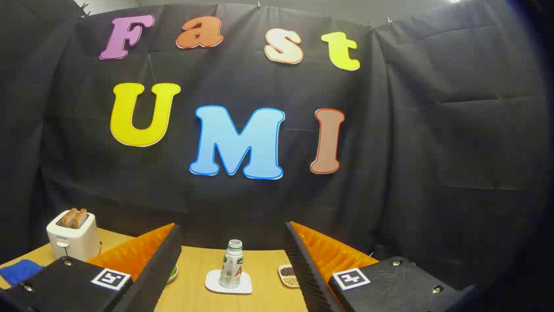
<question>The point at 360,107 to the point at 354,242, how far?
A) 48 centimetres
B) 7 centimetres
C) 25 centimetres
D) 13 centimetres</question>
<answer>A) 48 centimetres</answer>
<question>What is the true 3D distance from the point at 113,203 to the point at 302,118?
A) 116 centimetres
B) 60 centimetres</question>
<answer>B) 60 centimetres</answer>
<question>Tell me the distance between the point at 284,127 and the point at 247,33.
A) 53 centimetres
B) 13 centimetres
C) 33 centimetres
D) 21 centimetres</question>
<answer>C) 33 centimetres</answer>
